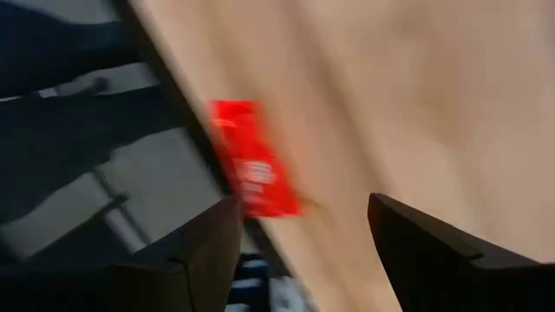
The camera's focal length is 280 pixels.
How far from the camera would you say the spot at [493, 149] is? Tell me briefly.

About 5.5 inches.

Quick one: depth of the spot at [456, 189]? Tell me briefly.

Around 6.1 inches.

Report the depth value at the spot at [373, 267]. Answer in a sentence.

It's 7.7 inches away.

